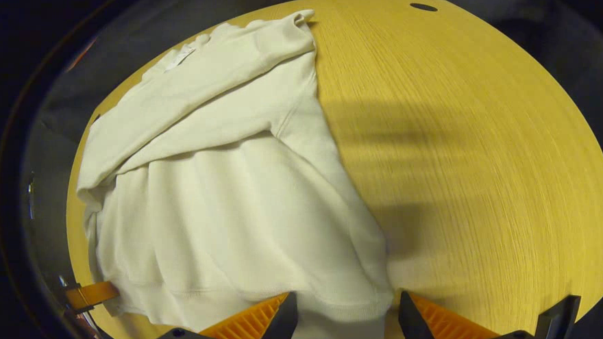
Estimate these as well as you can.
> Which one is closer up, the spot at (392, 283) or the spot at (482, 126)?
The spot at (392, 283) is closest.
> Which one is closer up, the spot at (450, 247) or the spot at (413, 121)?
The spot at (450, 247) is closest.
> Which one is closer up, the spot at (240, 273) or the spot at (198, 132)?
The spot at (240, 273) is closest.
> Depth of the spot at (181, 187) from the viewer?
The spot at (181, 187) sits about 17.6 cm away.
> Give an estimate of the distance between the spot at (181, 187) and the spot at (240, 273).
My estimate is 9.9 cm.
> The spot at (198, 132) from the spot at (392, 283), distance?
Around 21.2 cm.
